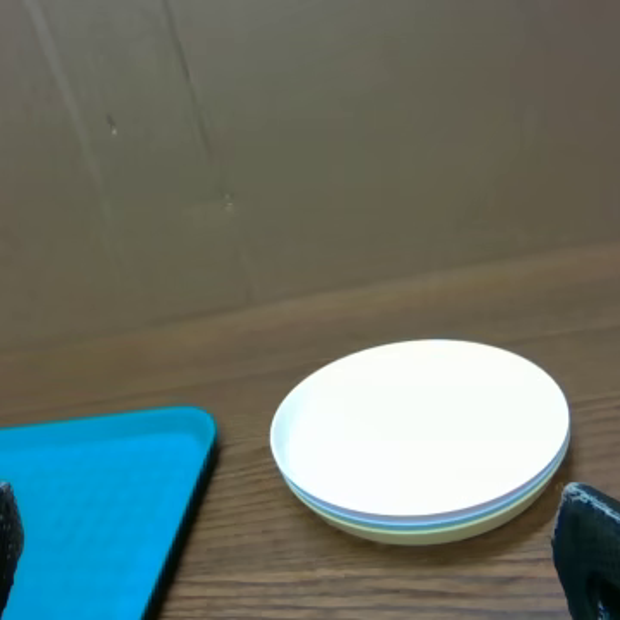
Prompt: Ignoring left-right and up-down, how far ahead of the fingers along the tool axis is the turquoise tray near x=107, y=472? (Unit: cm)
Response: 27.0 cm.

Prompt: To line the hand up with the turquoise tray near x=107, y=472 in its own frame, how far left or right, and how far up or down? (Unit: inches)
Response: 5.5 in left / 8.9 in down.

